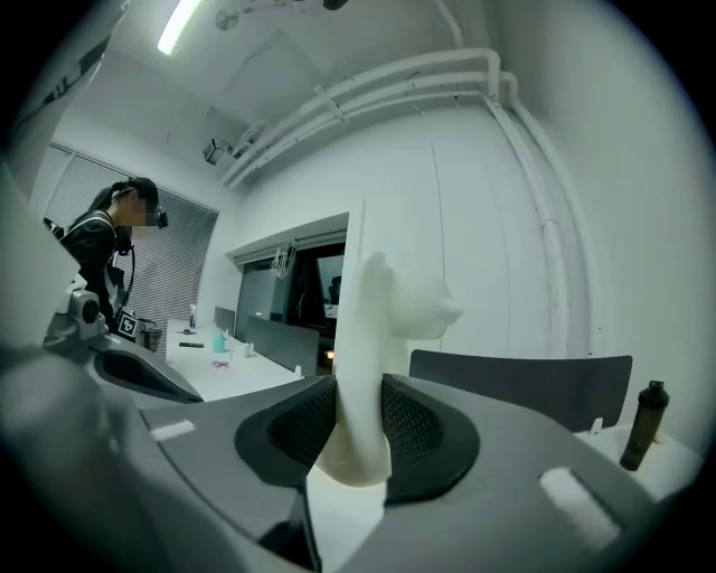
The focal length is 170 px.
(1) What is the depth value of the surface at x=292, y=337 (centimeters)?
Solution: approximately 84.0 centimeters
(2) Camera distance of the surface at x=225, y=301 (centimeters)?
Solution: approximately 200.2 centimeters
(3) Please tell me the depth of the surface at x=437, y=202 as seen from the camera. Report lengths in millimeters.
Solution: approximately 807 millimeters
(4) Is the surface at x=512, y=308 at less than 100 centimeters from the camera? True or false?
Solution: true
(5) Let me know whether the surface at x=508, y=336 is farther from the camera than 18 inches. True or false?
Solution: true
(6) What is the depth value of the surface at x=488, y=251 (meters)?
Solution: approximately 0.657 meters
